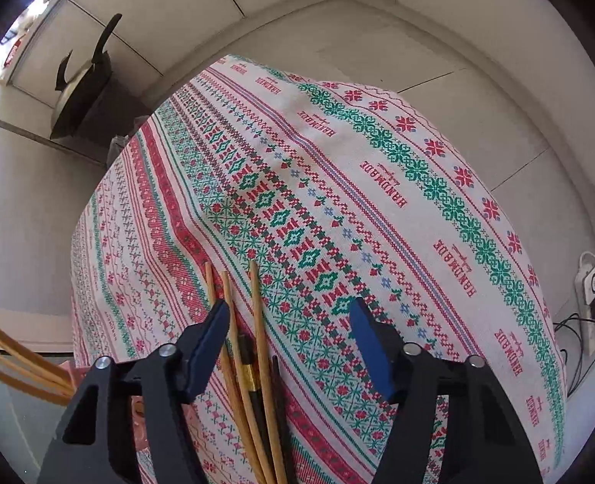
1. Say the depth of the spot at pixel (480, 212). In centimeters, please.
11.7cm
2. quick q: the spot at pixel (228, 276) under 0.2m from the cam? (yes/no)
Yes
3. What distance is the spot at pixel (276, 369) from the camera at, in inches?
5.5in
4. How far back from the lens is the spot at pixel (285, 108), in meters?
0.170m
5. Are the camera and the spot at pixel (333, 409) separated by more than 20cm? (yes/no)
No
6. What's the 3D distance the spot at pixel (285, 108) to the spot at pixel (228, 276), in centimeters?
13.9cm
